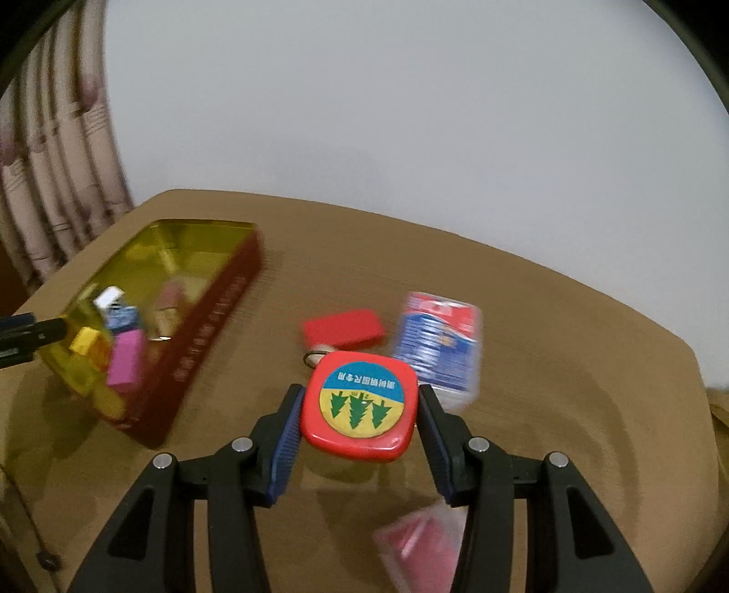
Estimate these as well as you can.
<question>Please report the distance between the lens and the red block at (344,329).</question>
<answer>0.24 metres</answer>
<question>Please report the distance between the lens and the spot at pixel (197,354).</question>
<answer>0.21 metres</answer>
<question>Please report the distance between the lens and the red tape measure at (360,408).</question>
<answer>0.10 metres</answer>
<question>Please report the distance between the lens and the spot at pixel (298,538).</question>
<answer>0.14 metres</answer>
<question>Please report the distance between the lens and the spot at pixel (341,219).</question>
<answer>0.40 metres</answer>
